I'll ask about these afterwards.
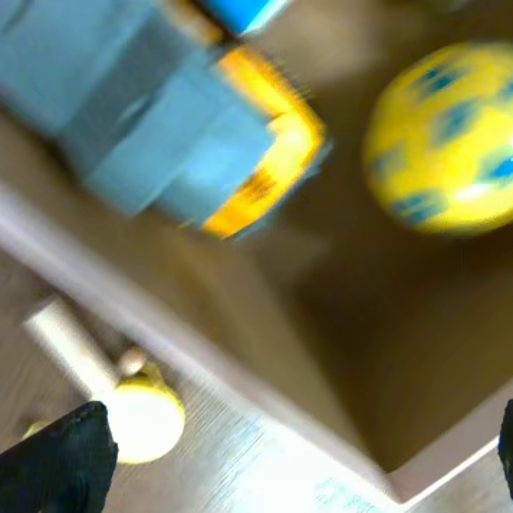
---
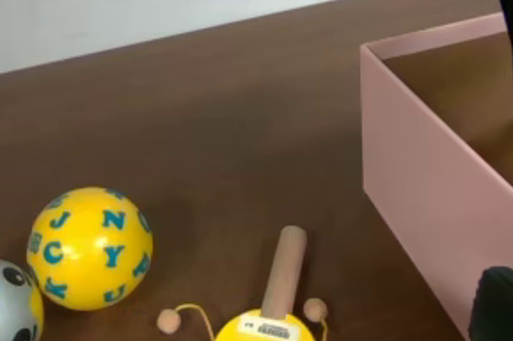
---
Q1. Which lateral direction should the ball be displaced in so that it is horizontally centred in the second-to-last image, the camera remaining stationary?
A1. Left.

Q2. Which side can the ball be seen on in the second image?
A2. Left.

